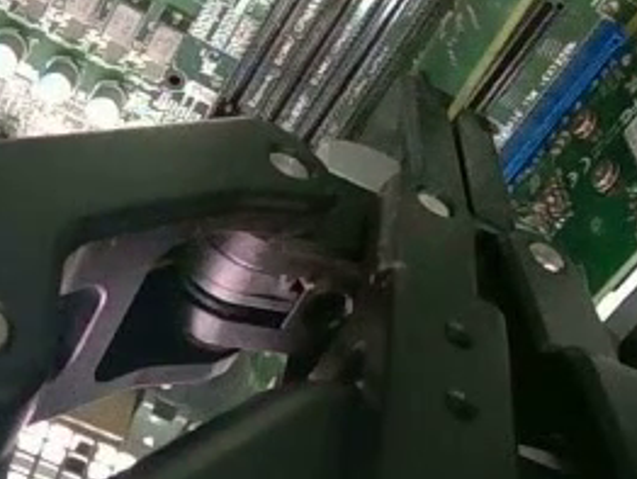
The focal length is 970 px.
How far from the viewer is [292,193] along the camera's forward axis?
0.376ft

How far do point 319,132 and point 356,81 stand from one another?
0.054ft

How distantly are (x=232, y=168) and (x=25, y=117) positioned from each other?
150 millimetres

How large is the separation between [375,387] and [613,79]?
5.72 inches

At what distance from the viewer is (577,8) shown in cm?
22.0

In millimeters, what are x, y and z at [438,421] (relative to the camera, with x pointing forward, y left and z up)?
(83, -10, -16)

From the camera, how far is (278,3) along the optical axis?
0.22 m

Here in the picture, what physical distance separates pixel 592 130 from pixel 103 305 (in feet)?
0.46

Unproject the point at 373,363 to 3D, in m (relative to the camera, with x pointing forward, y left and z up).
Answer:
(0.092, -0.005, -0.012)

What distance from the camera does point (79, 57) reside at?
9.26 inches

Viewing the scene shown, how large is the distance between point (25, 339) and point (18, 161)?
0.081 ft

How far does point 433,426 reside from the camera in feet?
0.27

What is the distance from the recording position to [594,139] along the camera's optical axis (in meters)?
0.21

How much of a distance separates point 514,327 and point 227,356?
35mm

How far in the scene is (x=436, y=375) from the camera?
8.9 cm

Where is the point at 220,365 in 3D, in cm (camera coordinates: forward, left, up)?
(11.5, 1.1, -1.5)

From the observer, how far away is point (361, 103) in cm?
23.6

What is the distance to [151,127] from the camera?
11.1 cm
